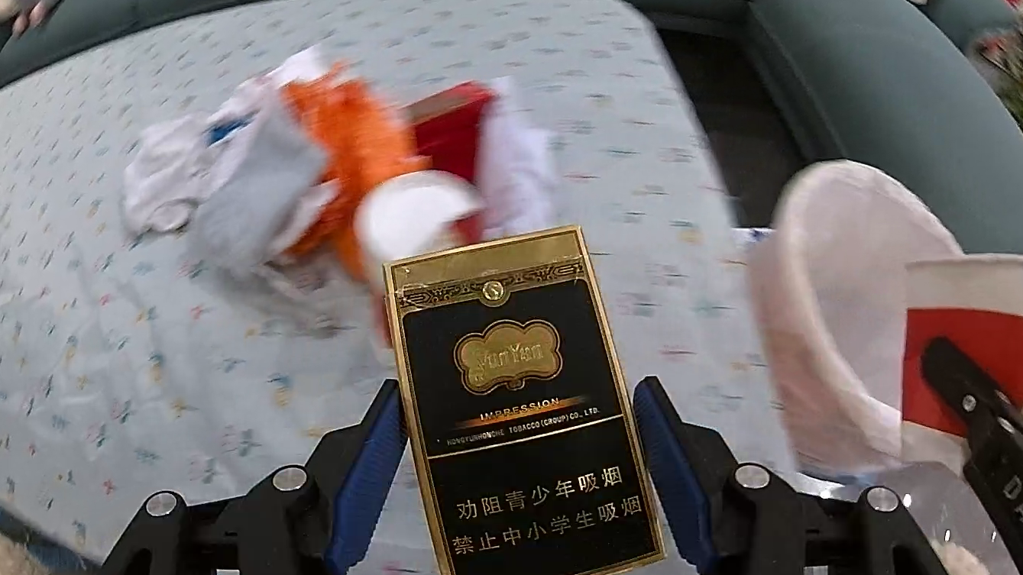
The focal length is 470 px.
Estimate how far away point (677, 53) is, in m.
1.162
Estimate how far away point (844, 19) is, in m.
0.643
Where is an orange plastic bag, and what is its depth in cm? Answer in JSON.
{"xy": [365, 140], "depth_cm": 25.8}
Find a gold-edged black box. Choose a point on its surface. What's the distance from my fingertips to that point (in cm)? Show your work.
Where the fingertips would meet: pixel (517, 385), depth ≈ 13.1 cm
Gold-edged black box: pixel (535, 488), depth ≈ 10.1 cm
Forward = object depth − fingertip depth = 10.1 − 13.1 = -3.0 cm
Right of the fingertips ≈ 0.4 cm
Down from the fingertips ≈ 1.8 cm
Total distance = √(forward² + right² + down²) = √((-3.0)² + 0.4² + 1.8²) = 3.5 cm
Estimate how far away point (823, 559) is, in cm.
5.7
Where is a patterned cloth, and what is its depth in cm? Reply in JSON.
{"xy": [179, 385], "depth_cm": 22.3}
